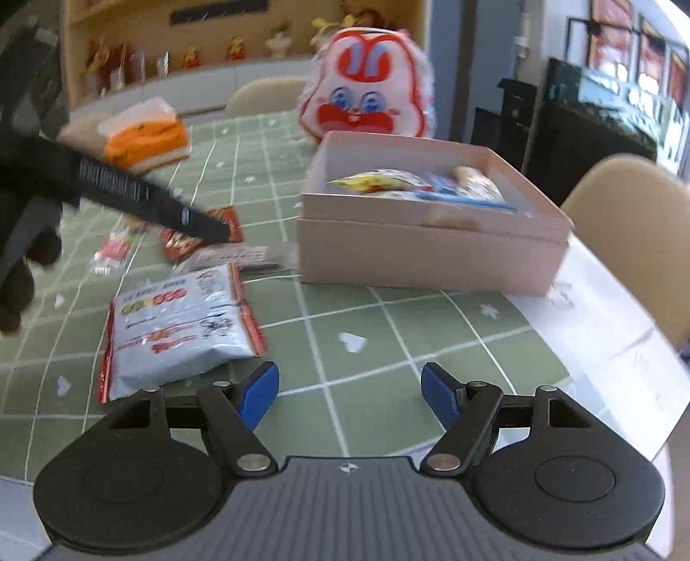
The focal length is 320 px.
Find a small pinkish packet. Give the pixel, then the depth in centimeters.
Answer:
(112, 250), 26.2 centimeters

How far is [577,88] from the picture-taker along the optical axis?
4.665 ft

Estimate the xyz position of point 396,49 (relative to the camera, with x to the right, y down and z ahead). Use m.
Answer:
(0.068, -0.350, 0.363)

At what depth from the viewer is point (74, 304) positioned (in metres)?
0.201

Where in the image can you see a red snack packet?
(229, 220)

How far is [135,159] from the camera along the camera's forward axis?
16.49 inches

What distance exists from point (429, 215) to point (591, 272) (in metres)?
0.209

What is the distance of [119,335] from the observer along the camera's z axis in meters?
0.161

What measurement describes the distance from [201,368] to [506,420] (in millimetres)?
150

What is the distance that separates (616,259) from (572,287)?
39.1 centimetres

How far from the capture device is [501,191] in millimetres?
308

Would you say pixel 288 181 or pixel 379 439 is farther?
pixel 288 181

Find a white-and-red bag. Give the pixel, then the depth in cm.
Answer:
[181,324], 16.9 cm

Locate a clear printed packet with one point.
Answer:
[237,257]

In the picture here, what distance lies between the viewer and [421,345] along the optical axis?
189 mm

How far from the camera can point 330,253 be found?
213 millimetres

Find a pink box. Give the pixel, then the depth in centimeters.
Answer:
(431, 246), 20.6 centimeters

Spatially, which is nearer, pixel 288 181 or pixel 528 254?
pixel 528 254

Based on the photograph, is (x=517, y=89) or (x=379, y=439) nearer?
(x=379, y=439)

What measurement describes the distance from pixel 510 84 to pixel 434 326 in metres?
2.411

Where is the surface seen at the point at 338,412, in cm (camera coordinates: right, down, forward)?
(-0.6, 6.1, 15.7)

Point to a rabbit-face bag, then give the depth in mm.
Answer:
(367,104), 412 mm

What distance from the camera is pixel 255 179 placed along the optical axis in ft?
1.272
